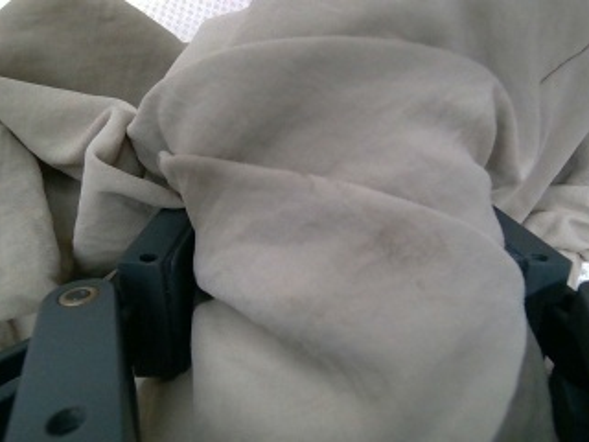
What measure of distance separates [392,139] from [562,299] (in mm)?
45

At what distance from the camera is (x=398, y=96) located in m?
0.07

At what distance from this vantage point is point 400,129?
0.07 meters

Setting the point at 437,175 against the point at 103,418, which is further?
the point at 437,175

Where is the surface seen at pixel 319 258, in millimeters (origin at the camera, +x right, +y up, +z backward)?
(4, -6, -67)

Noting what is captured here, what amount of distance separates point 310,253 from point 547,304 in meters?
0.05

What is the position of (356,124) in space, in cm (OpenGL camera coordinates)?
(1.1, 1.7, -7.2)

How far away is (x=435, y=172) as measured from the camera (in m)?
0.07

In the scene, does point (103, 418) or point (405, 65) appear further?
point (405, 65)

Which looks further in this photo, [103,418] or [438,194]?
[438,194]

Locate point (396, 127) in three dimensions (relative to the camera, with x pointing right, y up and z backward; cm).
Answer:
(1.8, 1.7, -7.2)

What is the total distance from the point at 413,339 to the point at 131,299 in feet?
0.17

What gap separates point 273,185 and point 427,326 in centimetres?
3.5

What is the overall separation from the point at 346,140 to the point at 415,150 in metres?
0.01

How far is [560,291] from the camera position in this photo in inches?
2.92

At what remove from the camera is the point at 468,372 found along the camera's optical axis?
0.197 feet

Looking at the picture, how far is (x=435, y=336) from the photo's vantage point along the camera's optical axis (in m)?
0.06

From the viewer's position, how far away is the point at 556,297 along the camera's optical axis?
0.244ft

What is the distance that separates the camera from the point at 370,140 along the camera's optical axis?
72mm

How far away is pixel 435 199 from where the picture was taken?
69mm

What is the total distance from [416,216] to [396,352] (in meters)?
0.02
